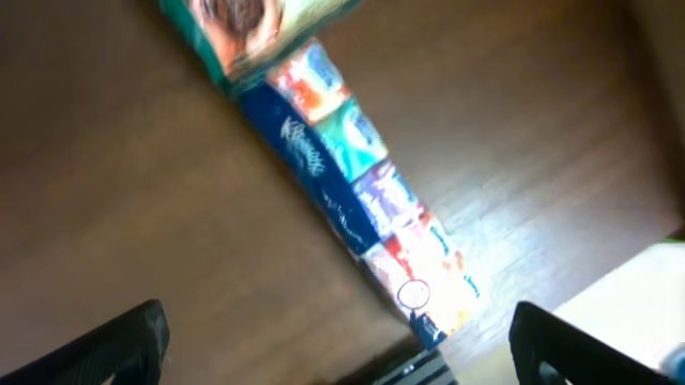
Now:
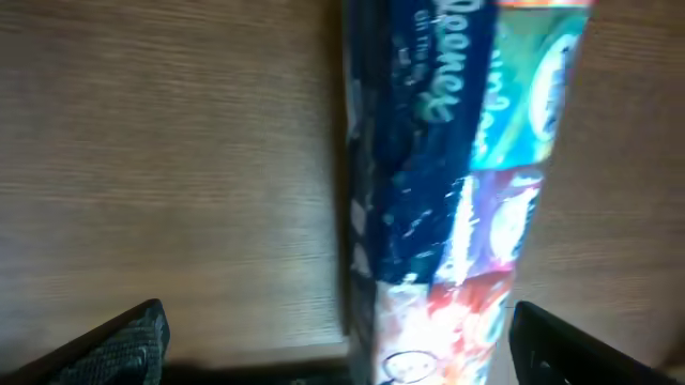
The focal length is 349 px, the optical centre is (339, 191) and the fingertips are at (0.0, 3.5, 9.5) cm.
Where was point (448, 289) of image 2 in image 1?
[393, 238]
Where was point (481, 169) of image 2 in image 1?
[355, 178]
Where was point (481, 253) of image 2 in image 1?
[393, 211]
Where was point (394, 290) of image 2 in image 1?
[368, 254]
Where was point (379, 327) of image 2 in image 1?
[381, 282]
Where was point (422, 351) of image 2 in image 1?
[410, 280]
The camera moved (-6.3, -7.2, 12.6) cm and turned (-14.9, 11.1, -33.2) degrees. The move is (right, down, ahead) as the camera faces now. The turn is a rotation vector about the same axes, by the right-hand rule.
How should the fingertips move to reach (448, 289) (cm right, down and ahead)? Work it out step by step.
In image 1: (393, 238)
Lens distortion: small
Without the rotation = (393, 238) rotated by (14.9, -11.1, 33.2) degrees = (320, 154)
Parallax in y = 154 − 289 = -135 px
Pixels from centre = 154 − 191 = -37 px
Depth = (focal length × move down − pixels from centre × move ahead) / parallax = (349 × (-7.2) − (-37) × 12.6) / (-135) = (-2512.8 − (-466.2)) / (-135) = -2046.6 / (-135) = 15.2 cm
Right of the camera = (x − centre x) × depth / focal length = (448 − 339) × 15.2 / 349 = 4.7 cm
Down from the camera = (y − centre y) × depth / focal length = (289 − 191) × 15.2 / 349 = 4.3 cm
From the fingertips = (right, down, depth) − fingertips = (4.7, 4.3, 15.2) − (0.0, 3.5, 9.5) = (4.7, 0.8, 5.7) cm
Is that point where the fingertips would close? no
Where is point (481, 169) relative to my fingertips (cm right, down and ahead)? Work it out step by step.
In image 1: (355, 178)
Lens distortion: small
Without the rotation = (355, 178) rotated by (14.9, -11.1, 33.2) degrees = (321, 81)
Parallax in x = 321 − 481 = -160 px
Pixels from centre = 321 − 339 = -18 px
Depth = (focal length × move right − pixels from centre × move ahead) / parallax = (349 × (-6.3) − (-18) × 12.6) / (-160) = (-2198.7 − (-226.8)) / (-160) = -1971.9 / (-160) = 12.3 cm
Right of the camera = (x − centre x) × depth / focal length = (481 − 339) × 12.3 / 349 = 5.0 cm
Down from the camera = (y − centre y) × depth / focal length = (169 − 191) × 12.3 / 349 = -0.8 cm
From the fingertips = (right, down, depth) − fingertips = (5.0, -0.8, 12.3) − (0.0, 3.5, 9.5) = (5.0, -4.3, 2.8) cm
Is that point where the fingertips would close? no
